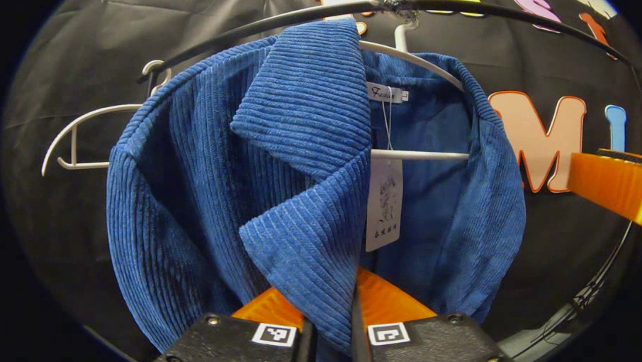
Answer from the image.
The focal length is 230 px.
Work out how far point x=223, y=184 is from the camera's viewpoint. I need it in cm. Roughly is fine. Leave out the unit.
11
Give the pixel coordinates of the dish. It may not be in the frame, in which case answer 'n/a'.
n/a
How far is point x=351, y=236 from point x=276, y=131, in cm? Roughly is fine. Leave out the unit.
6
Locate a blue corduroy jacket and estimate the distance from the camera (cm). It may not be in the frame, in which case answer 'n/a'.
x=277, y=187, 11 cm
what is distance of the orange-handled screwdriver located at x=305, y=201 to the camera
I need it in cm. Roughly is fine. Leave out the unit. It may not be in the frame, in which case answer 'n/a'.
n/a
